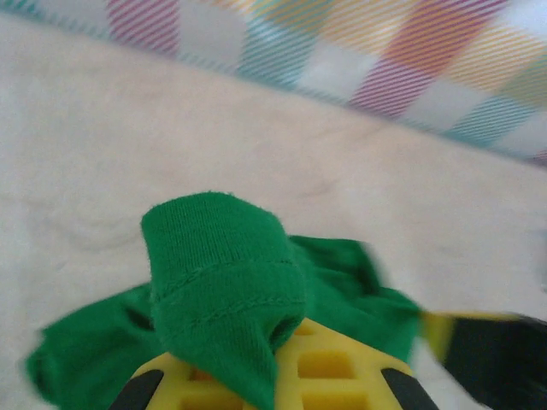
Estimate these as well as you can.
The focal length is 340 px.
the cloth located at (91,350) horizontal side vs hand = left
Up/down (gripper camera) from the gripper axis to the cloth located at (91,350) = down
